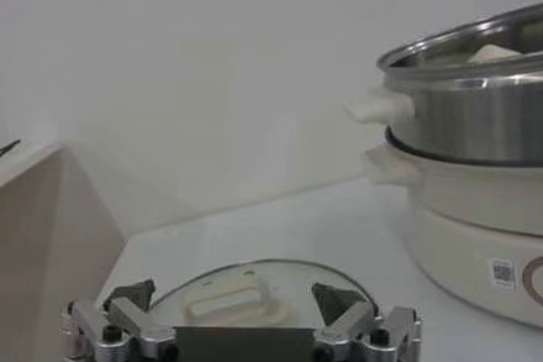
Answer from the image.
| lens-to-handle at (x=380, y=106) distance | 34 centimetres |
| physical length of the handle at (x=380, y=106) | 6 centimetres |
